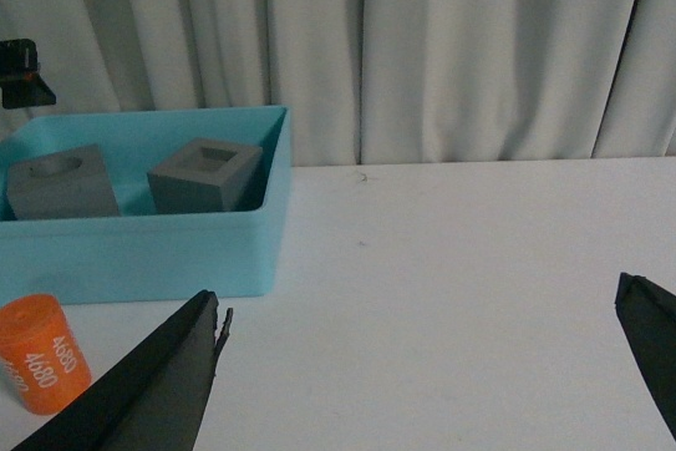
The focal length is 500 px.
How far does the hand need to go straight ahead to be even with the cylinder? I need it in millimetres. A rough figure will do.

158 millimeters

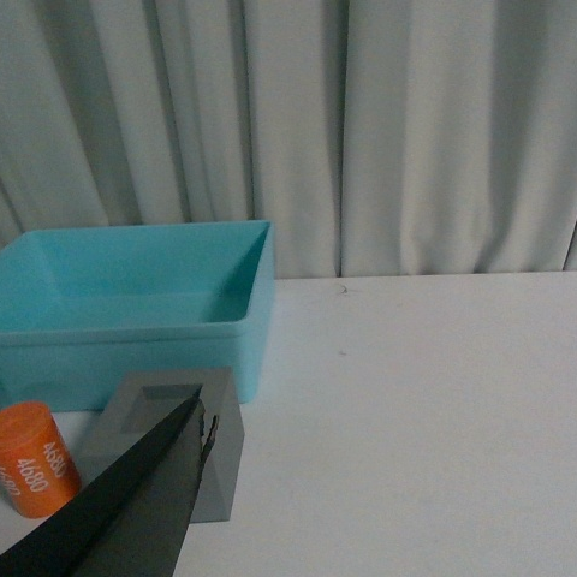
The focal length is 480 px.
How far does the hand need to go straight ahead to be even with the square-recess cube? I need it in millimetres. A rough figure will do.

154 millimeters

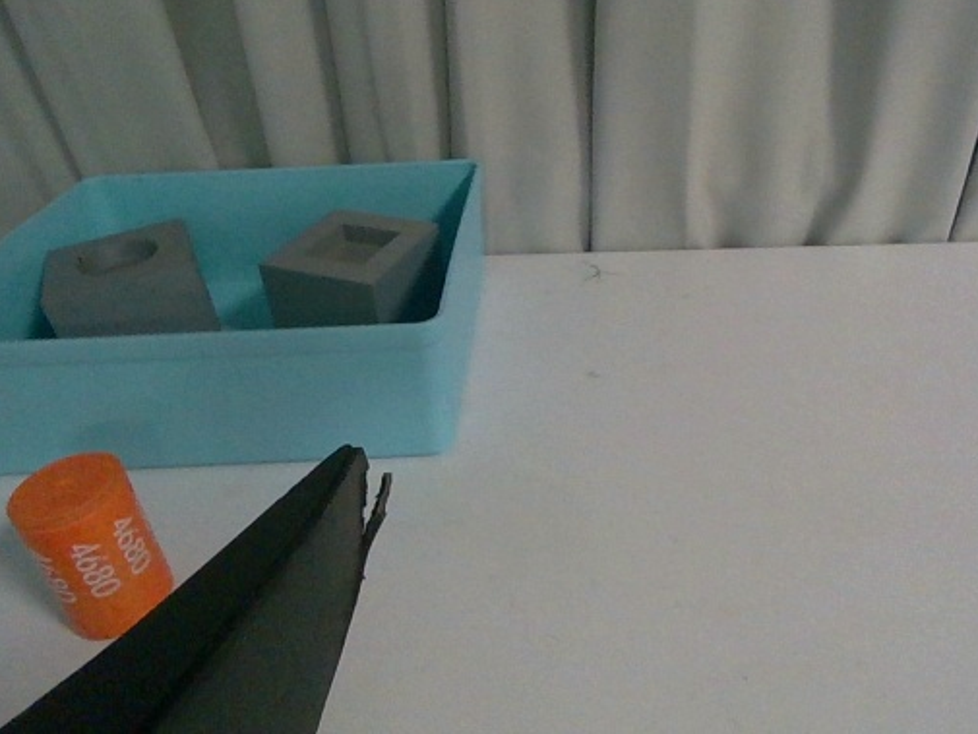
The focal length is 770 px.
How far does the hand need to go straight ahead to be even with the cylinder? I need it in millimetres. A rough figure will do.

159 millimeters

